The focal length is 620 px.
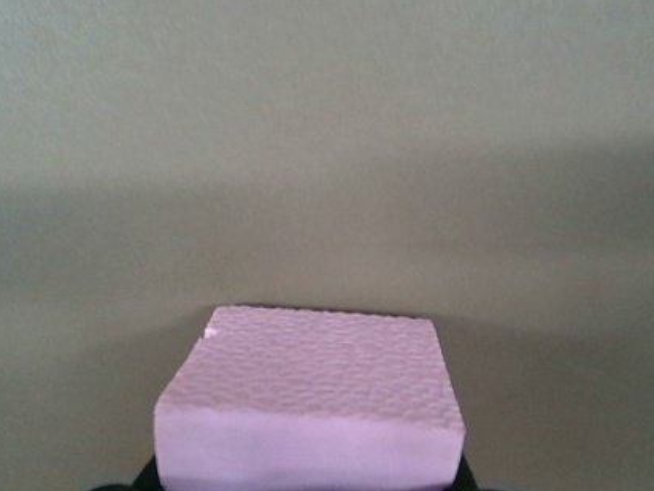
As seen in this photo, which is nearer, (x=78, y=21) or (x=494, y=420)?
(x=78, y=21)

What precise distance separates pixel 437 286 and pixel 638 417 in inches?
2.99

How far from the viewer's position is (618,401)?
0.18m

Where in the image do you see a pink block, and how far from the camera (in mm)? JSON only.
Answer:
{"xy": [310, 417], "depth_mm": 121}

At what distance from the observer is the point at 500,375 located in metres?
0.18

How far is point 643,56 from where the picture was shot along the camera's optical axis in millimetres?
157

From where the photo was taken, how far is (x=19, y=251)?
173mm

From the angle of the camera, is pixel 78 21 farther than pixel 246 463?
Yes

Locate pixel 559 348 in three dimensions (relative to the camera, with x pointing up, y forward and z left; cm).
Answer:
(-3.0, 17.8, -6.8)

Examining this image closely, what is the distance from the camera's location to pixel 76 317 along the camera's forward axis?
177 millimetres

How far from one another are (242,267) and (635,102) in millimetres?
116

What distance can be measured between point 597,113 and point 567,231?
33 mm

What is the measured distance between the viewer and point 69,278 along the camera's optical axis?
175mm

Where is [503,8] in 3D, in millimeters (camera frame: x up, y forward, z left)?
(61, 155, -46)

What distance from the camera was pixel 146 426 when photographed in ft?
0.61

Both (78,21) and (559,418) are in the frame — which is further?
(559,418)

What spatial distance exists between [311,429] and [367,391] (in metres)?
0.02

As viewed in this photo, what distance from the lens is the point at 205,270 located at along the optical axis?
0.17 metres
